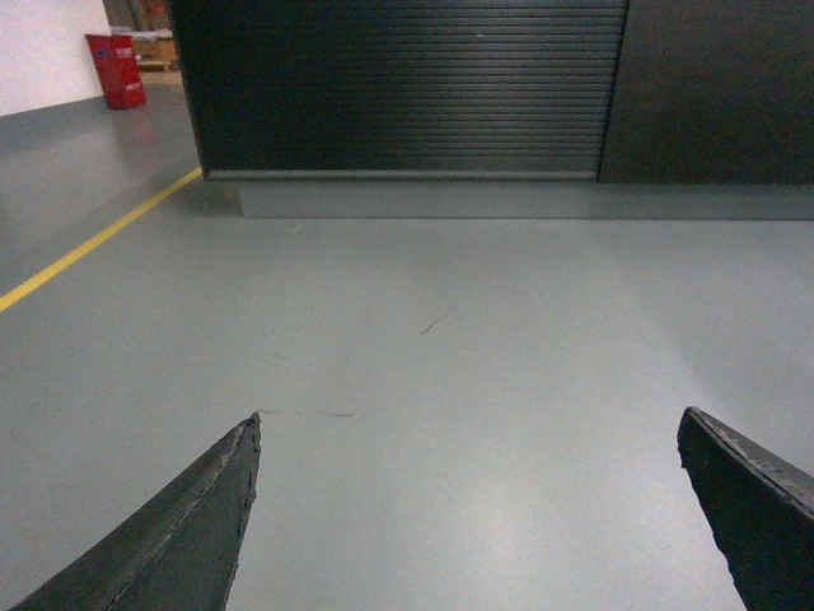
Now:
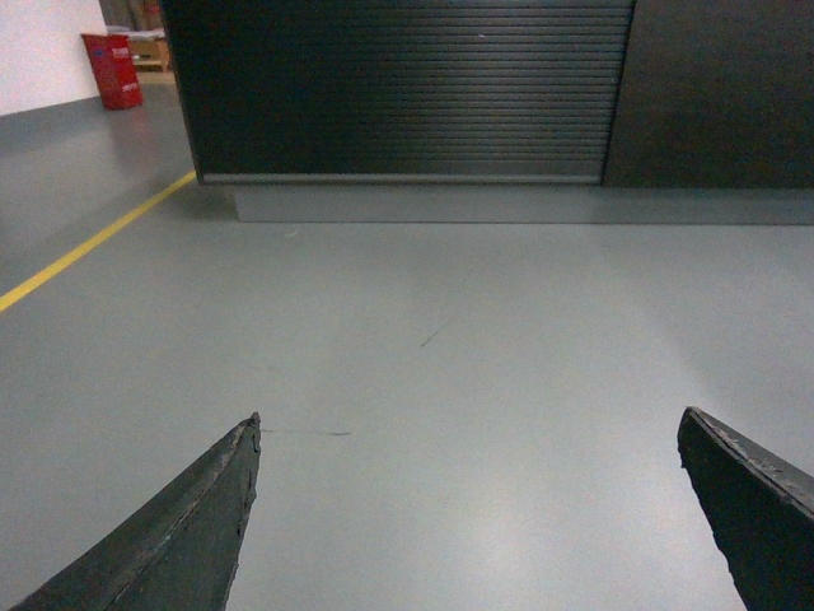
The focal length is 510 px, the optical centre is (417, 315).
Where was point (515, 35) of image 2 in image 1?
[513, 33]
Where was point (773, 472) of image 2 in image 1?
on the gripper
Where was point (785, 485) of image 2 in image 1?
on the gripper
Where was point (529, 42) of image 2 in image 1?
[526, 41]
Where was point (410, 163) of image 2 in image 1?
[409, 160]
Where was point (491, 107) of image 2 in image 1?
[489, 105]
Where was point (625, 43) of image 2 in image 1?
[620, 42]
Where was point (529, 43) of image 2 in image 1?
[526, 42]
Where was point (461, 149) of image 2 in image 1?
[459, 146]
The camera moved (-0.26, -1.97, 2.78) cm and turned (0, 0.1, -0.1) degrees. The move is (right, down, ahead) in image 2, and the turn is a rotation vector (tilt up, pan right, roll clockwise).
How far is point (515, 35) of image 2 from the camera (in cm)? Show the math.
In image 1: (513, 33)
Lens distortion: small
Without the rotation = (513, 33) rotated by (0, -0.1, 0.1) degrees = (513, 33)
Disparity in x = 513 - 515 = -2 px, too small to triangulate
Depth by eye ≈ 143.8 cm
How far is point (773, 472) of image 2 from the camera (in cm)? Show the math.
In image 1: it moves with the camera, so can't triangulate
Depth by eye ≈ 9.3 cm
